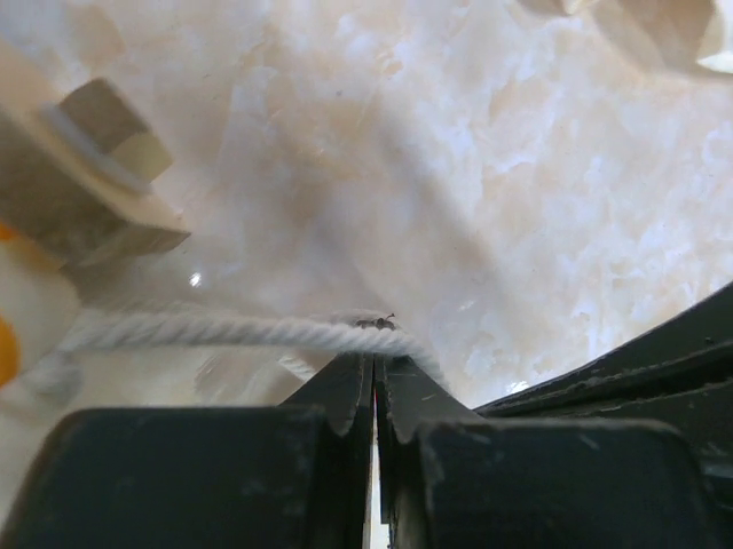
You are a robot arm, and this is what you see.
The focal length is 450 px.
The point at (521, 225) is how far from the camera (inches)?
7.6

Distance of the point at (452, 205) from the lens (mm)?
182

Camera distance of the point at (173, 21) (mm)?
146

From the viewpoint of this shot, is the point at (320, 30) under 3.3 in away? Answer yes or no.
No

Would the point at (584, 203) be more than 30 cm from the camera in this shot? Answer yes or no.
No

